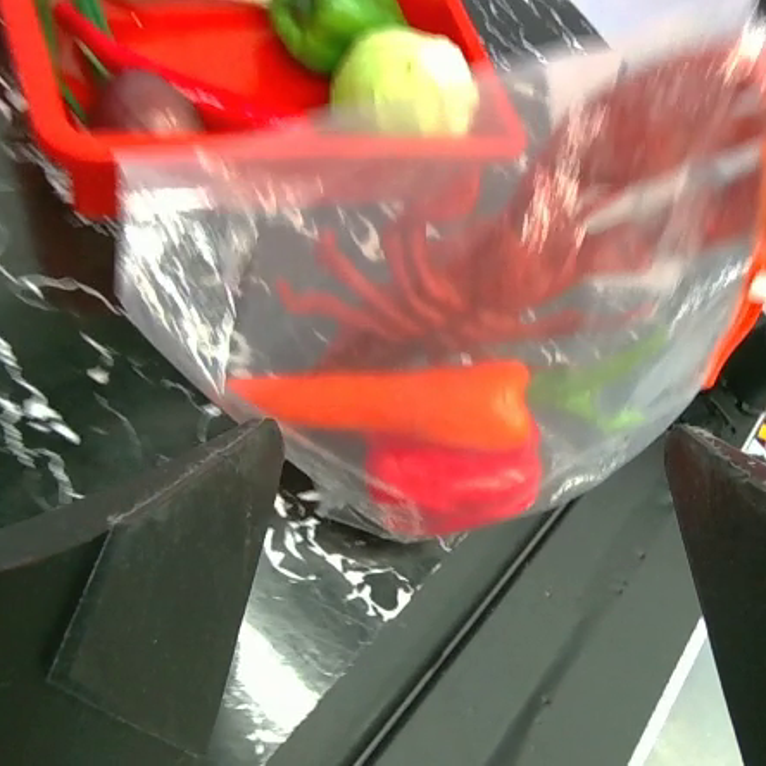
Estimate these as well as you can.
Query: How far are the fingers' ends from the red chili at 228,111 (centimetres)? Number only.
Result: 33.8
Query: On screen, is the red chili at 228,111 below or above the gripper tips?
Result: above
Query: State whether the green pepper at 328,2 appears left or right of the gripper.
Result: left
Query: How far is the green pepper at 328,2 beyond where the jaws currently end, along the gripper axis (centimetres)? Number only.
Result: 38.0
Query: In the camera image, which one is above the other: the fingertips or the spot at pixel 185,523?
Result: the fingertips
